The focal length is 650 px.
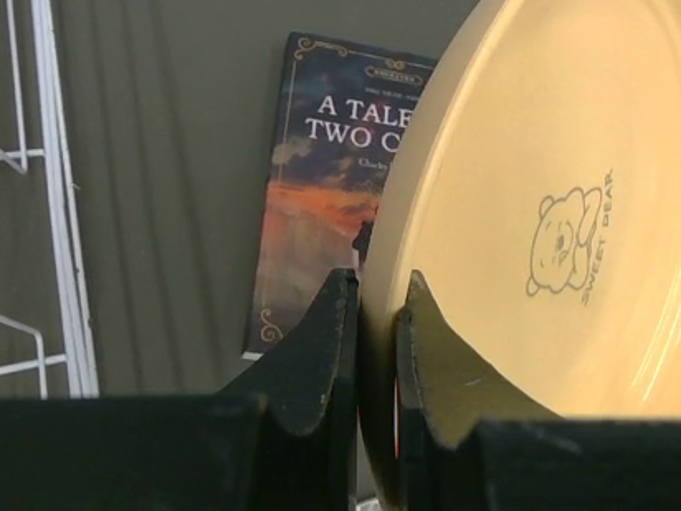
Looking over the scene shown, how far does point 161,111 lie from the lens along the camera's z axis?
0.39 meters

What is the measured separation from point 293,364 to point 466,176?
3.08 inches

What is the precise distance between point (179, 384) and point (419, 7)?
0.31m

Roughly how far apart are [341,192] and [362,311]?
10.47 inches

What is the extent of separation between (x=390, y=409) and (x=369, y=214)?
0.894 feet

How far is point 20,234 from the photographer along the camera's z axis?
1.153 feet

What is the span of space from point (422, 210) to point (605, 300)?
129 millimetres

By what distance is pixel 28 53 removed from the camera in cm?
38.3

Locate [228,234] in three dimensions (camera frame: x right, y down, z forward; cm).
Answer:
(-6.4, -1.3, 37.9)

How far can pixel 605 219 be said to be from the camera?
202 millimetres

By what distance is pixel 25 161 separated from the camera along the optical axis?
1.172 ft

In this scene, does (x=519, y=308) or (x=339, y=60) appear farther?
(x=339, y=60)

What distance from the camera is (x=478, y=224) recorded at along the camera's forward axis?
0.525 feet

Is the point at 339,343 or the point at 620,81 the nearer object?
the point at 339,343

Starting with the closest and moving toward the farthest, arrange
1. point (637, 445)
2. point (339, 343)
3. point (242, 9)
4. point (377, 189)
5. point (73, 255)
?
point (637, 445)
point (339, 343)
point (73, 255)
point (377, 189)
point (242, 9)

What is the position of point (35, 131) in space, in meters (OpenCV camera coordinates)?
(-0.173, -0.071, 0.370)

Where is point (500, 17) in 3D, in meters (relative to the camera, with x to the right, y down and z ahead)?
(0.029, -0.043, 0.113)

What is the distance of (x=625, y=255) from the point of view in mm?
216

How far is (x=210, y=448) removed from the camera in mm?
40

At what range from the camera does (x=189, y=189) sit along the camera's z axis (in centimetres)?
38.1

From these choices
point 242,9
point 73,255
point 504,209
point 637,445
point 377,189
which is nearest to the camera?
point 637,445

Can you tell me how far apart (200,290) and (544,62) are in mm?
253

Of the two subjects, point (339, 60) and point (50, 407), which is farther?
point (339, 60)
